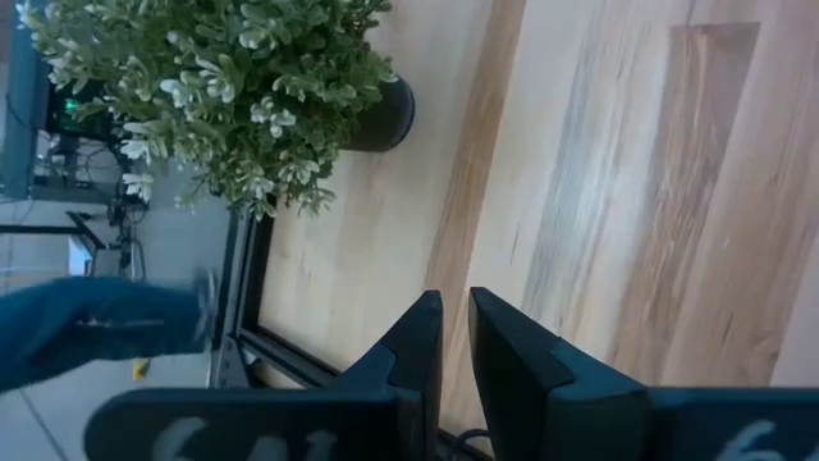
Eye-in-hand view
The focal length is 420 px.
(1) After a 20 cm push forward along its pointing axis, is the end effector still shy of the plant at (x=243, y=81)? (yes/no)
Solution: No.
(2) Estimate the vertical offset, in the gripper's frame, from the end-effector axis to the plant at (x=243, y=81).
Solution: 5.7 cm up.
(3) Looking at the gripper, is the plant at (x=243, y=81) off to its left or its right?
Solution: left
